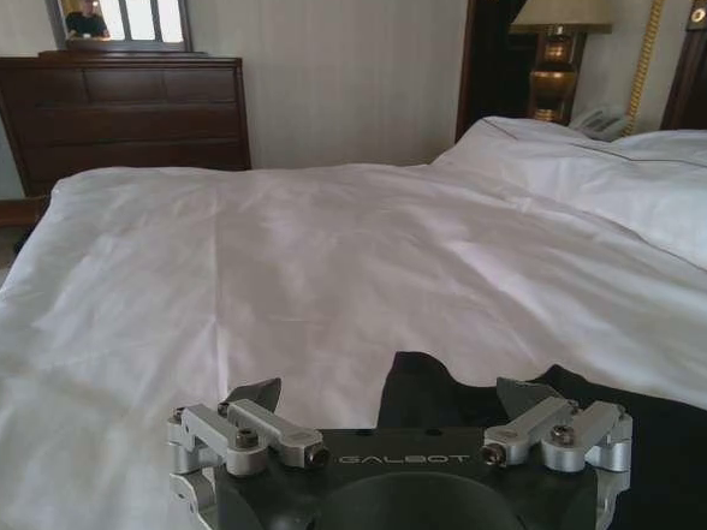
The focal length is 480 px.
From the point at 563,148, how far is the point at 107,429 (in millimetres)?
1039

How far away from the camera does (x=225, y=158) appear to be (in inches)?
104.76

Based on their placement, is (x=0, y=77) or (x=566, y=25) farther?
(x=0, y=77)

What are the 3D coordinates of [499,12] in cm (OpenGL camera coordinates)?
(94.7, 163.6, -307.6)

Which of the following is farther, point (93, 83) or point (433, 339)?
point (93, 83)

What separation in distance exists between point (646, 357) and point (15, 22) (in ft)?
10.586

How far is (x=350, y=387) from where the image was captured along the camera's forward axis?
17.99 inches

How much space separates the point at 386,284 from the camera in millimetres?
661

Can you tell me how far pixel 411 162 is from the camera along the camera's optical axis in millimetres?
3515

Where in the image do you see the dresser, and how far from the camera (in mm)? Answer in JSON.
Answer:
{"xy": [114, 112], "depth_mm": 2412}

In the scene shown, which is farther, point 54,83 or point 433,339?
point 54,83

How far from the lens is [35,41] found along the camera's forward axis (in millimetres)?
2598

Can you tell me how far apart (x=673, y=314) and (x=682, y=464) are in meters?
0.290

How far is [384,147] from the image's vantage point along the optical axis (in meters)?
3.415

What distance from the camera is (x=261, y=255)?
2.418 ft

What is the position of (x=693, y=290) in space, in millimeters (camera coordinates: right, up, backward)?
(468, -35, -636)

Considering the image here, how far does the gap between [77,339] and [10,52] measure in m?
2.821

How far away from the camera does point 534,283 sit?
25.24 inches
